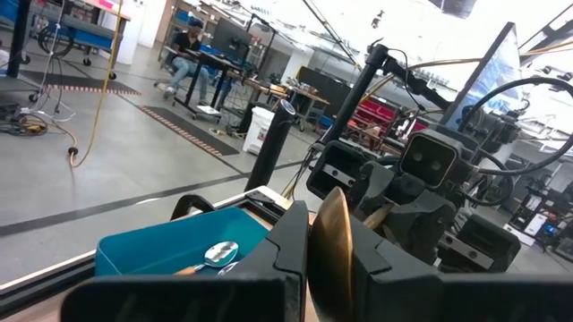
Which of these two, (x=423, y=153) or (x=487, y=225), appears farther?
(x=423, y=153)

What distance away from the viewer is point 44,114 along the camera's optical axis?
2483 millimetres

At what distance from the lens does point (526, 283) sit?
37 millimetres

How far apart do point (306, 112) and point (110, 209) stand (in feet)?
13.853

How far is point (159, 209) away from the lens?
203.2 cm

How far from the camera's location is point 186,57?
444.0cm

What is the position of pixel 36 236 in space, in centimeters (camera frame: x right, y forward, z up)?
(-123.9, 140.5, -35.8)

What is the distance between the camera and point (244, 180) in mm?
3138

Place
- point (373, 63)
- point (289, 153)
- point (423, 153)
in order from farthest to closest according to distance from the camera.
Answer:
point (289, 153), point (373, 63), point (423, 153)

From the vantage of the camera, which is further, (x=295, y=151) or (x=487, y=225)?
(x=295, y=151)

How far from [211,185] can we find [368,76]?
2015mm

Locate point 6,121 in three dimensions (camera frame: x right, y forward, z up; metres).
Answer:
(-2.125, 2.161, 0.320)

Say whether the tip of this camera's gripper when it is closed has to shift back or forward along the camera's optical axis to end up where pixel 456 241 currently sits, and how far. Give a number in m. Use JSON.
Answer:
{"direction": "forward", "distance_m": 0.134}

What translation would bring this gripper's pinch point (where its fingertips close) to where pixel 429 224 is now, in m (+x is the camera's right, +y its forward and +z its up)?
(0.104, 0.126, -0.031)

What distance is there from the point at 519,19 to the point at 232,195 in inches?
140.49

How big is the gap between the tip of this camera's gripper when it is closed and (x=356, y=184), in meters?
0.171

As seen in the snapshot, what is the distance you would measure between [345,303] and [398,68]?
1054 mm

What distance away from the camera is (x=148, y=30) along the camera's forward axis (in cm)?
539.8

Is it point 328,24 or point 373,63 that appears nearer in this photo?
point 373,63

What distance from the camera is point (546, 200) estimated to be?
17.182 ft

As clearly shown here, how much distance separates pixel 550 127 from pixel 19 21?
251.02 inches

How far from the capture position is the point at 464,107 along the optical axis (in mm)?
735

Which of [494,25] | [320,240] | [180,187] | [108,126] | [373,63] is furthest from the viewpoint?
[494,25]

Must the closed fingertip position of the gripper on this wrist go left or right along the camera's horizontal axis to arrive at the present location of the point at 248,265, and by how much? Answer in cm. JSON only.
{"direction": "left", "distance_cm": 1.9}

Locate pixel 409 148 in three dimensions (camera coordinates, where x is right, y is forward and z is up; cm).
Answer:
(12.1, 29.1, 1.5)

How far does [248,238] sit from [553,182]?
23.134ft

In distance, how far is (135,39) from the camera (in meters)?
5.062
